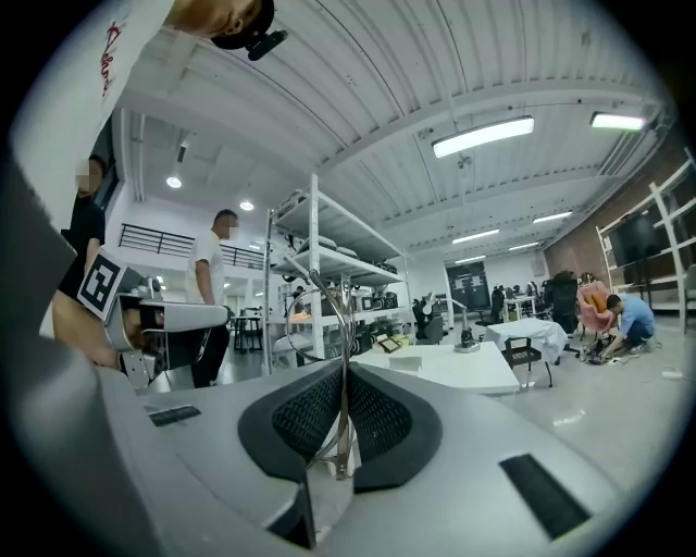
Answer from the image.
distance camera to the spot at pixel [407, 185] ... 2.38 metres
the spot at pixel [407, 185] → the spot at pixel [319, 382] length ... 2.95 metres
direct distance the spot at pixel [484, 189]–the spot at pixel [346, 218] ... 2.85 metres
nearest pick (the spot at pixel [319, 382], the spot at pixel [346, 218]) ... The spot at pixel [319, 382]
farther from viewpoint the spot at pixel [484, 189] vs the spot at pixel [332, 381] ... The spot at pixel [484, 189]
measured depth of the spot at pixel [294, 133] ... 1.40 metres
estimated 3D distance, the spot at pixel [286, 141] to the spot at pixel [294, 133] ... 0.15 metres
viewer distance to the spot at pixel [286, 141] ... 1.49 metres
